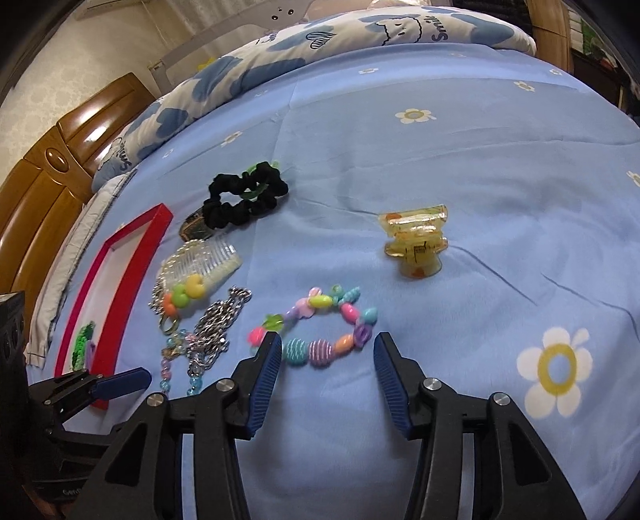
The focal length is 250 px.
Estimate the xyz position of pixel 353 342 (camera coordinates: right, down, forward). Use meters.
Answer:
(0.015, 0.035, 0.122)

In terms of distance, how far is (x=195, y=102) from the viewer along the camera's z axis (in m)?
0.62

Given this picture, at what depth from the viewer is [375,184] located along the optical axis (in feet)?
0.63

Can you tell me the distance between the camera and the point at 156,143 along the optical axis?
0.67 m

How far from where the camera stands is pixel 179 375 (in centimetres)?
14.8

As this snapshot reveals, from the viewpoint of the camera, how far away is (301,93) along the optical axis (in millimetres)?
419

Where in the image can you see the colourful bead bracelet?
(316, 328)

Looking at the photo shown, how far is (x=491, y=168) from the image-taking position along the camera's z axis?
16.2cm

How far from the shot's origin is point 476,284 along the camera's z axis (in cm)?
11.7

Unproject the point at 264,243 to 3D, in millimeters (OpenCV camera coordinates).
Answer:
(-50, -25, 194)

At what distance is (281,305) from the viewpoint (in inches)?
6.09

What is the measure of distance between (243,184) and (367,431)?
223 millimetres

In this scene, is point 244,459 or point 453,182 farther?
point 453,182

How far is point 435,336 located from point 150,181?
669mm

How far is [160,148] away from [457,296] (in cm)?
99.9

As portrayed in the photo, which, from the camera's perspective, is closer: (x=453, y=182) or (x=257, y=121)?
(x=453, y=182)

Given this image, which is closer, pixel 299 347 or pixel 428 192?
pixel 299 347

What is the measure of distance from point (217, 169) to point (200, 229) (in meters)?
0.16
